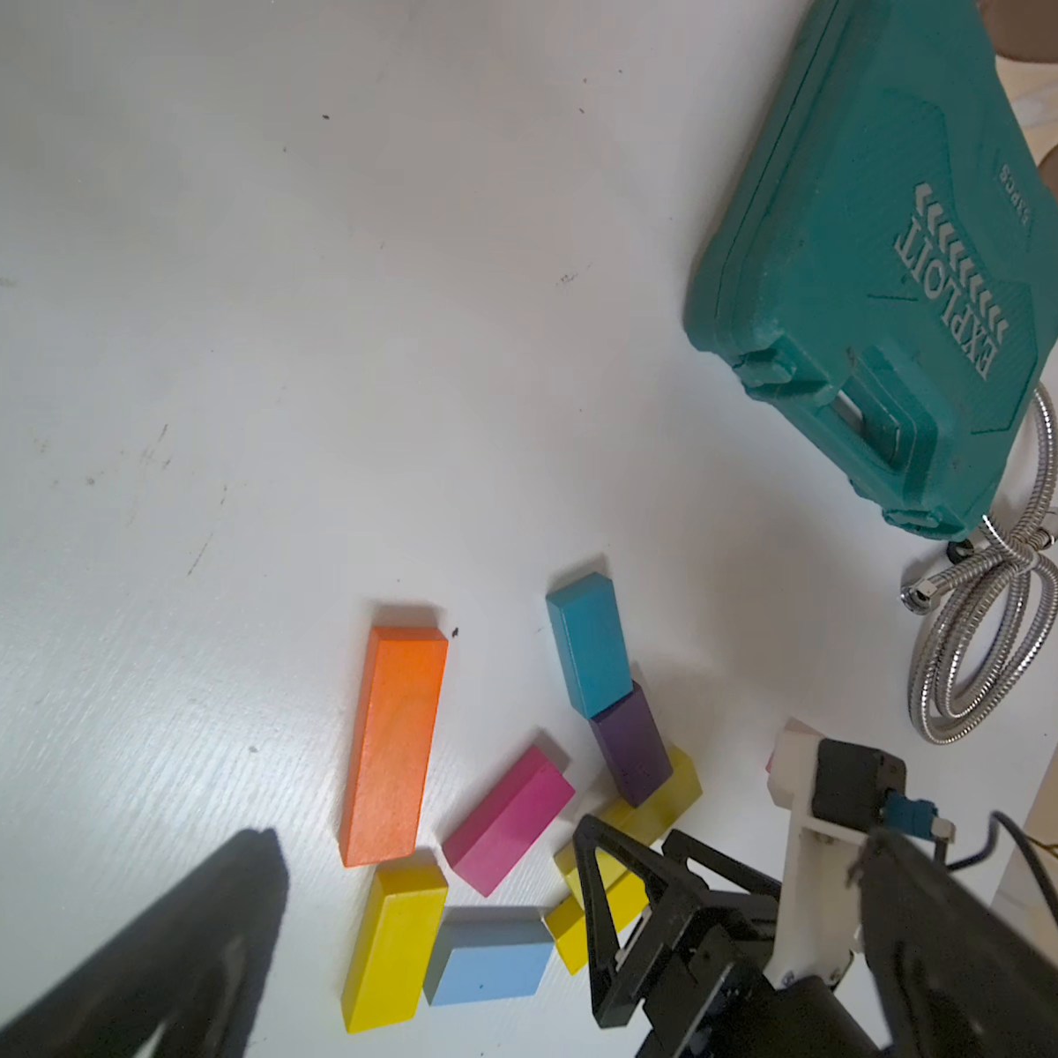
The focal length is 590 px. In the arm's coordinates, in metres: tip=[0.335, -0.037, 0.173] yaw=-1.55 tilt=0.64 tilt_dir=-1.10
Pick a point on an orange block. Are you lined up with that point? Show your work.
Orange block: pixel (406, 651)
Spot straight below the gripper: (338, 595)
Error right in the image ≈ 0.020 m
Error up in the image ≈ -0.021 m
Image right, in the arm's axes = (cos(yaw), sin(yaw)) = (cos(-1.55), sin(-1.55)) = (0.021, -1.000)
Image up, in the arm's axes = (-sin(yaw), cos(yaw)) = (1.000, 0.021)
Move = error right × image right + error up × image up = 0.020 × (0.021, -1.000) + (-0.021) × (1.000, 0.021) = (-0.021, -0.020) m
New position = tip + move = (0.335, -0.037) + (-0.021, -0.020) = (0.314, -0.057) m
Length of the move = √((-0.021)² + (-0.020)²) = 0.029 m
Lined up (within 0.02 m)? 0.029 ≥ 0.02, so no
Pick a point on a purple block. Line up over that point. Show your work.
Purple block: pixel (635, 751)
Spot straight below the gripper: (338, 595)
Error right in the image ≈ 0.136 m
Error up in the image ≈ -0.101 m
Image right, in the arm's axes = (cos(yaw), sin(yaw)) = (cos(-1.55), sin(-1.55)) = (0.021, -1.000)
Image up, in the arm's axes = (-sin(yaw), cos(yaw)) = (1.000, 0.021)
Move = error right × image right + error up × image up = 0.136 × (0.021, -1.000) + (-0.101) × (1.000, 0.021) = (-0.098, -0.138) m
New position = tip + move = (0.335, -0.037) + (-0.098, -0.138) = (0.237, -0.175) m
Length of the move = √((-0.098)² + (-0.138)²) = 0.169 m
Lined up before the move (within 0.02 m)? 0.169 ≥ 0.02, so no
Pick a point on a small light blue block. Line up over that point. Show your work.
Small light blue block: pixel (582, 607)
Spot straight below the gripper: (338, 595)
Error right in the image ≈ 0.101 m
Error up in the image ≈ -0.020 m
Image right, in the arm's axes = (cos(yaw), sin(yaw)) = (cos(-1.55), sin(-1.55)) = (0.021, -1.000)
Image up, in the arm's axes = (-sin(yaw), cos(yaw)) = (1.000, 0.021)
Move = error right × image right + error up × image up = 0.101 × (0.021, -1.000) + (-0.020) × (1.000, 0.021) = (-0.018, -0.101) m
New position = tip + move = (0.335, -0.037) + (-0.018, -0.101) = (0.317, -0.138) m
Length of the move = √((-0.018)² + (-0.101)²) = 0.103 m
Lined up before the move (within 0.02 m)? 0.103 ≥ 0.02, so no
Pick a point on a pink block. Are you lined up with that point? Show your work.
Pink block: pixel (529, 799)
Spot straight below the gripper: (338, 595)
Error right in the image ≈ 0.074 m
Error up in the image ≈ -0.104 m
Image right, in the arm's axes = (cos(yaw), sin(yaw)) = (cos(-1.55), sin(-1.55)) = (0.021, -1.000)
Image up, in the arm's axes = (-sin(yaw), cos(yaw)) = (1.000, 0.021)
Move = error right × image right + error up × image up = 0.074 × (0.021, -1.000) + (-0.104) × (1.000, 0.021) = (-0.102, -0.076) m
New position = tip + move = (0.335, -0.037) + (-0.102, -0.076) = (0.233, -0.113) m
Length of the move = √((-0.102)² + (-0.076)²) = 0.127 m
Lined up (within 0.02 m)? 0.127 ≥ 0.02, so no
